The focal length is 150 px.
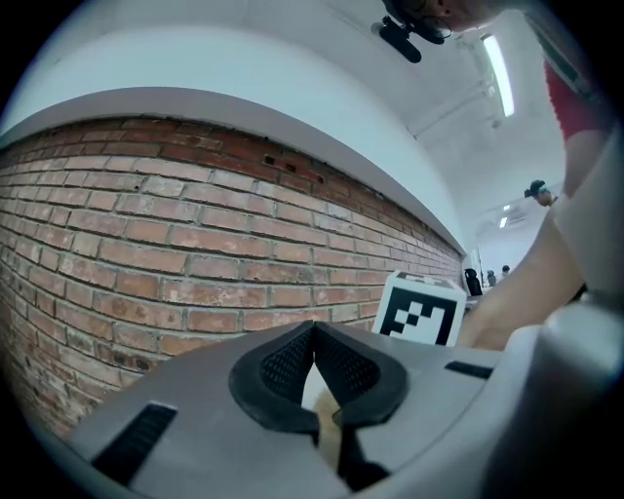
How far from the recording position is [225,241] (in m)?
0.319

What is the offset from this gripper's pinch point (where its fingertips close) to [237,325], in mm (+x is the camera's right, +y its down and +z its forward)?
(-176, 117, 179)

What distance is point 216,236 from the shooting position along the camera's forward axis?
31.1 cm

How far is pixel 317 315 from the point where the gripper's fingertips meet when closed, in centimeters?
31.6

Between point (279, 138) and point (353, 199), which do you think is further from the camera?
point (353, 199)

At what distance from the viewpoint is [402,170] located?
671mm

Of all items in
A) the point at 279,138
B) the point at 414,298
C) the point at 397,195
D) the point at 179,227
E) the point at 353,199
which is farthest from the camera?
the point at 397,195

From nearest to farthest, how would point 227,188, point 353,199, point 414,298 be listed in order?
point 414,298, point 227,188, point 353,199

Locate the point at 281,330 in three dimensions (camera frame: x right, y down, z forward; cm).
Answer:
(-2.1, 5.5, 9.0)

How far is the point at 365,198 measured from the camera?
2.138 ft

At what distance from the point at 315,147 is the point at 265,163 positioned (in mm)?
177

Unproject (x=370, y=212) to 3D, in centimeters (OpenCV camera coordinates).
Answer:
(26.5, -16.8, 64.5)

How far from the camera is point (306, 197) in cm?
47.5

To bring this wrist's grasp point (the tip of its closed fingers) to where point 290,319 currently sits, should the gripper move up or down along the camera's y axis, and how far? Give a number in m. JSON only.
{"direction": "down", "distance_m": 0.126}

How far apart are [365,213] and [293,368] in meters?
0.643

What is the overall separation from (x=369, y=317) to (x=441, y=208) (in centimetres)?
127.2

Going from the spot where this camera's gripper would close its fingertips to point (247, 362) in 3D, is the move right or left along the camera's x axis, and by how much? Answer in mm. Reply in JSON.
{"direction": "left", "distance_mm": 36}

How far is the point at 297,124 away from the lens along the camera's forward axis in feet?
1.174

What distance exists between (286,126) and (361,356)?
0.528 metres

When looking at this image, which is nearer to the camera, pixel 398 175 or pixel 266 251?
pixel 266 251

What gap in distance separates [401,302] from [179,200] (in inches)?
18.08

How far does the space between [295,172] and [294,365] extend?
523 millimetres

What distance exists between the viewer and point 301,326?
3.95 inches

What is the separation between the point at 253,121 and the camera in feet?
1.105

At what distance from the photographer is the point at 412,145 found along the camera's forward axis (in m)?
1.168

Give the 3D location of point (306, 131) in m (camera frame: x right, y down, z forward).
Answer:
(-0.018, -0.364, 0.382)

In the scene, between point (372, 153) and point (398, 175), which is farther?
point (398, 175)
